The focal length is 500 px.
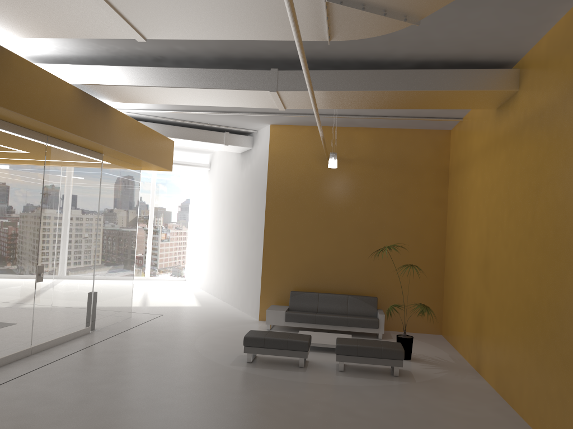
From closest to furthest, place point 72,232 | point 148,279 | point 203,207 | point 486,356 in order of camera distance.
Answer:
point 486,356 < point 72,232 < point 203,207 < point 148,279

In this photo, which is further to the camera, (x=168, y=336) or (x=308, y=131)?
(x=308, y=131)

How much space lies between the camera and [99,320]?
9.37 metres

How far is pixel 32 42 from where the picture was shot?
7.00 m

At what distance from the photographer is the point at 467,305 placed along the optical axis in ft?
28.5

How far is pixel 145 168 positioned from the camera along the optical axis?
11072 millimetres

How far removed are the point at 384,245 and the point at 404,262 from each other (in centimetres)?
59

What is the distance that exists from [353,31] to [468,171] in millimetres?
5009

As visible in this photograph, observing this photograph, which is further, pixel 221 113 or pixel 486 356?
pixel 221 113

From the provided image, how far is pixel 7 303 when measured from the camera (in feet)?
22.3

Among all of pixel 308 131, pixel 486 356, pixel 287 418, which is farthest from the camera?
pixel 308 131

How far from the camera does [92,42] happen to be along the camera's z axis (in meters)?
6.86

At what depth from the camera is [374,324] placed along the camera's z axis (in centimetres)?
990

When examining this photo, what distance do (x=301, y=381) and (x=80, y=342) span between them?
392 centimetres

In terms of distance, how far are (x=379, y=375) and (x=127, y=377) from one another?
11.7ft

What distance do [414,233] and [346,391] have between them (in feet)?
17.2

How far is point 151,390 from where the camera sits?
607cm

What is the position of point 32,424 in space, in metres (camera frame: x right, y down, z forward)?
(-2.50, 2.07, 4.87)

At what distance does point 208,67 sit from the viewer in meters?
7.62

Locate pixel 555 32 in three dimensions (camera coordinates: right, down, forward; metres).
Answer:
(2.97, -2.02, 5.48)

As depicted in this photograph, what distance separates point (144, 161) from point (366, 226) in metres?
4.94

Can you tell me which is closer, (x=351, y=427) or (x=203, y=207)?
(x=351, y=427)

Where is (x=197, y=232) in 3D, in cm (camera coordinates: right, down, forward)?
(-315, 62, 1749)
